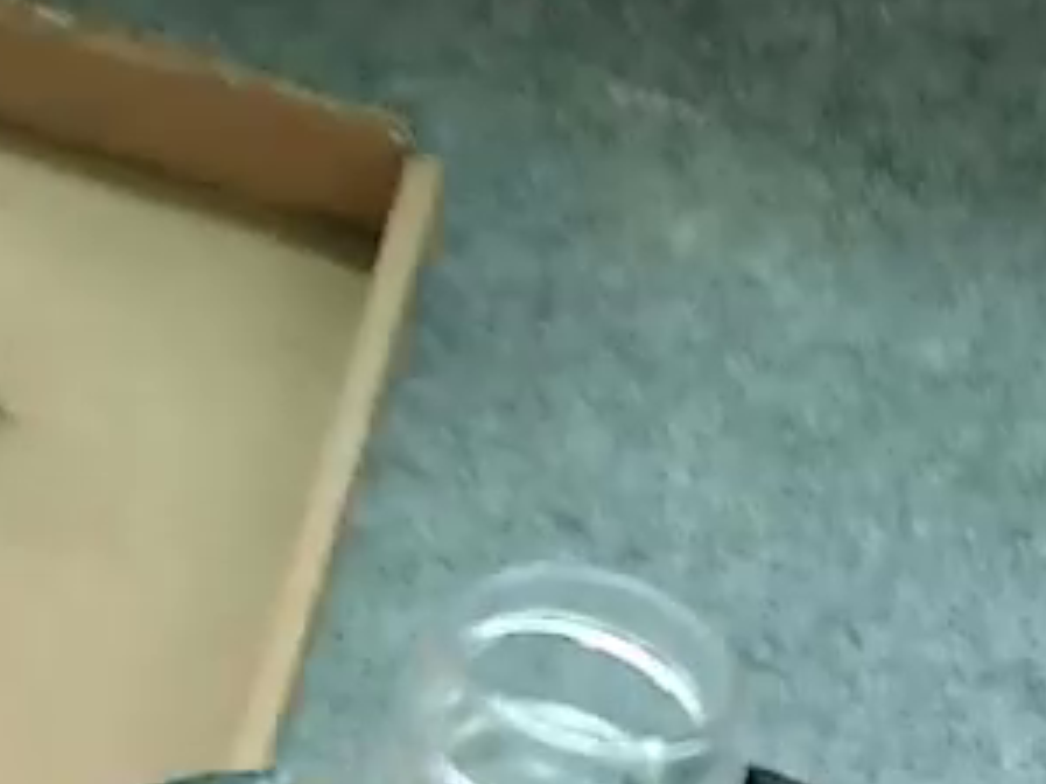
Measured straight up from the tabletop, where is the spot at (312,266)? about 0.0 centimeters
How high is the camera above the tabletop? about 29.6 centimeters
